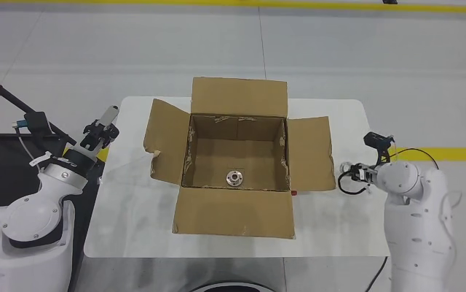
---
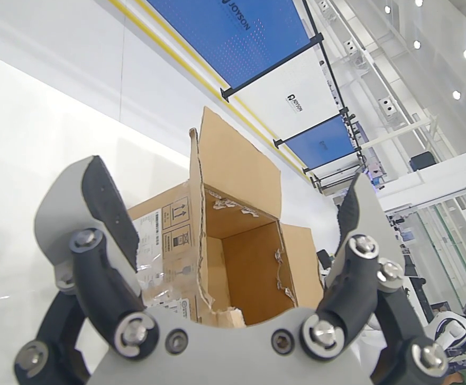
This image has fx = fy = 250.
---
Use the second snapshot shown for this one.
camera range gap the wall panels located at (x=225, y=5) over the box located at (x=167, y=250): 1.5 m
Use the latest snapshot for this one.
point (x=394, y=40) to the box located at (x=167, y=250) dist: 10.3 m
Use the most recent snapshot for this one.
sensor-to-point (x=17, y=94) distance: 0.3 m
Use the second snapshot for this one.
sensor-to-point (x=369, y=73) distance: 7.5 m
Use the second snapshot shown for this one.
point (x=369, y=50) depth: 7.7 m
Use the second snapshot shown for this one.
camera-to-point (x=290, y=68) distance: 2.5 m
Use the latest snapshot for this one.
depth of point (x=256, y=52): 2.3 m
